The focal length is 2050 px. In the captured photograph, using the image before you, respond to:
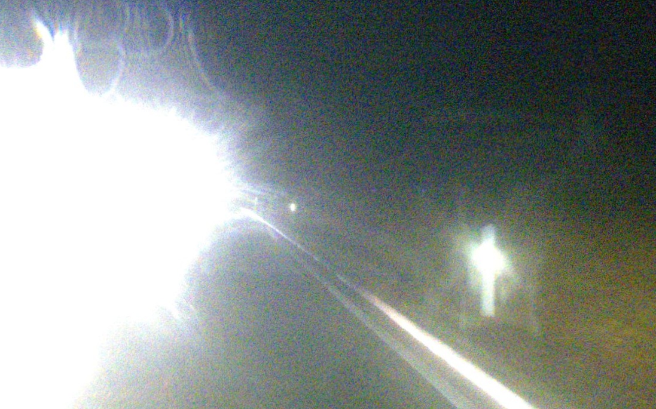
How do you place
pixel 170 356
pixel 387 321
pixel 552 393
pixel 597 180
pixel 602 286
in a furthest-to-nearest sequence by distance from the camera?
pixel 597 180 > pixel 387 321 > pixel 602 286 > pixel 170 356 > pixel 552 393

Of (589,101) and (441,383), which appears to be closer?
(441,383)

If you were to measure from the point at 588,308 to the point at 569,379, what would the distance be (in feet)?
15.0

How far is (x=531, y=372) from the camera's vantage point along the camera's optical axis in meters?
15.5

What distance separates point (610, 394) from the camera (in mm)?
14048

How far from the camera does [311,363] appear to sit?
17046 mm

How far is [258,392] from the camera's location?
49.0ft

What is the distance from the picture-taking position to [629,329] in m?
16.5

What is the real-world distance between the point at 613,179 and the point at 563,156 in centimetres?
930

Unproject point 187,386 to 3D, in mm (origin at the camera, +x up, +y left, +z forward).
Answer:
(-1339, 1044, 15187)

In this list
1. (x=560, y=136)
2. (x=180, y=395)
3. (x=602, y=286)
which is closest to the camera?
(x=180, y=395)

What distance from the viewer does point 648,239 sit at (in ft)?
67.8

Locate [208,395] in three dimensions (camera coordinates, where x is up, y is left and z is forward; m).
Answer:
(-1.38, 0.86, 14.82)

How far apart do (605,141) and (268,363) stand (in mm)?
19092

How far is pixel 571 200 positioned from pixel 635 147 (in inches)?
110

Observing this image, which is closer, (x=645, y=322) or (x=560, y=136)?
(x=645, y=322)

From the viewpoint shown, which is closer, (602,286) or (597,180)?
(602,286)

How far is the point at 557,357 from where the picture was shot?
16.5m

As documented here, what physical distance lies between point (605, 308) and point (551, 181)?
15314 mm

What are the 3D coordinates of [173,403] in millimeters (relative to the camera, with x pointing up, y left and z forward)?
(-1382, 1079, 14286)

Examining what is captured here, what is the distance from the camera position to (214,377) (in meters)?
16.0

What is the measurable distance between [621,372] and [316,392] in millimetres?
2237

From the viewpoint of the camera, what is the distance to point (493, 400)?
47.3ft
